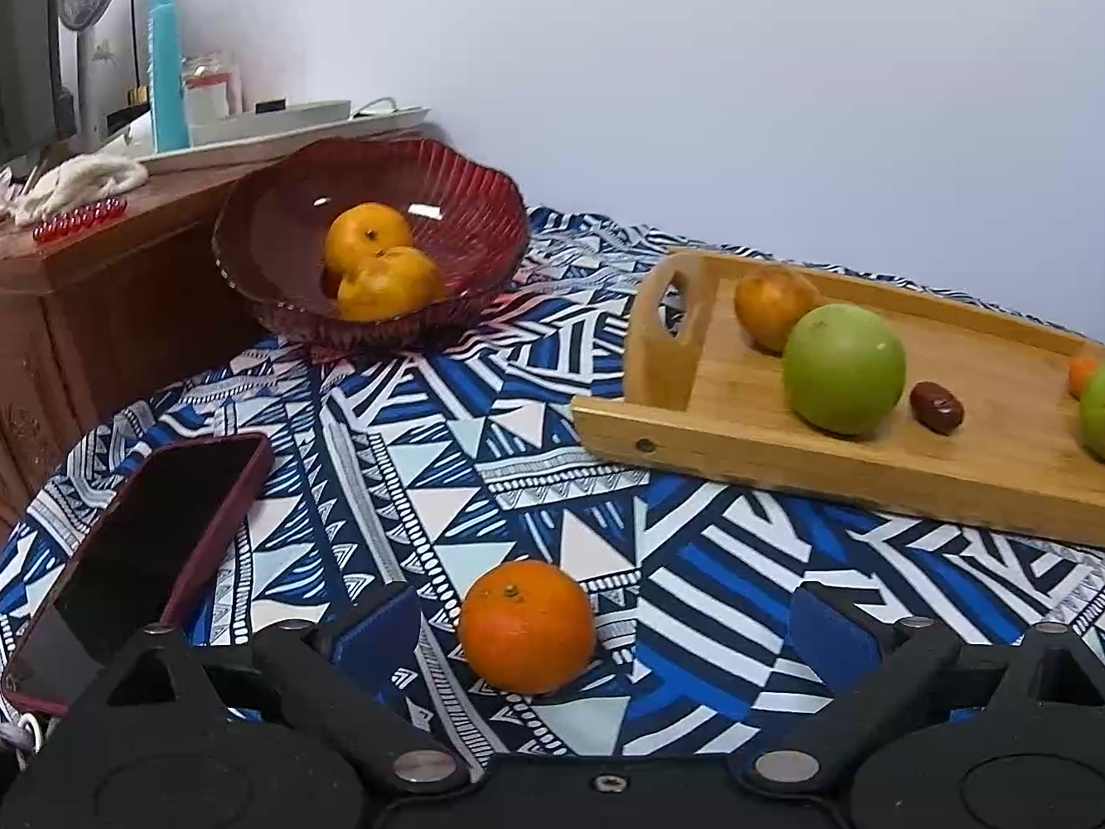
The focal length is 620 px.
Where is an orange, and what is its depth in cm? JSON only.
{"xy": [527, 619], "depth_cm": 16.2}
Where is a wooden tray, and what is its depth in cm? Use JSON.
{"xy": [1015, 406], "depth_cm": 31.1}
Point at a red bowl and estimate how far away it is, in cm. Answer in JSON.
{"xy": [462, 208], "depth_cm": 43.3}
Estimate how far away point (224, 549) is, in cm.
20.7
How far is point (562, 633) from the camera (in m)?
0.163
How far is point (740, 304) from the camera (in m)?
0.326
